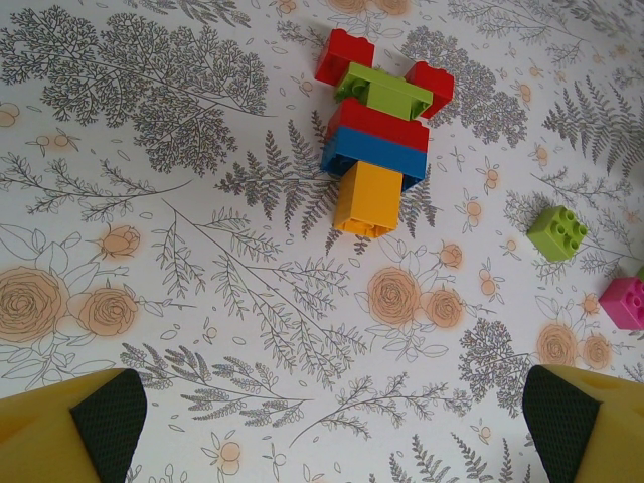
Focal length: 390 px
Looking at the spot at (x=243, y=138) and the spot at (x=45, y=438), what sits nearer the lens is the spot at (x=45, y=438).
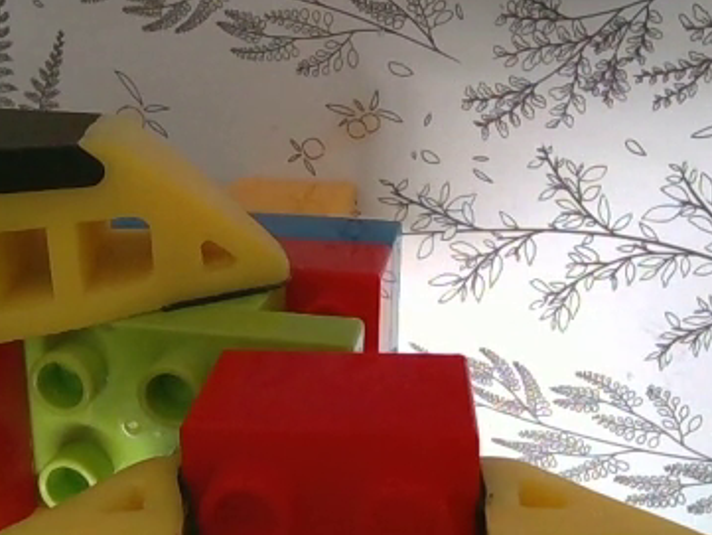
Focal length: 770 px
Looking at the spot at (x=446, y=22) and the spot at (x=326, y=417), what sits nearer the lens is the spot at (x=326, y=417).
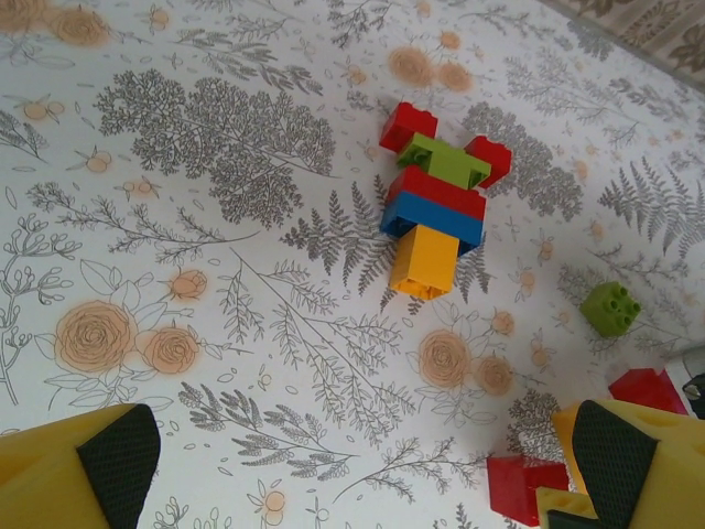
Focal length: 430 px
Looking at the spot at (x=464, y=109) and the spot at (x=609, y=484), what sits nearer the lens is the spot at (x=609, y=484).
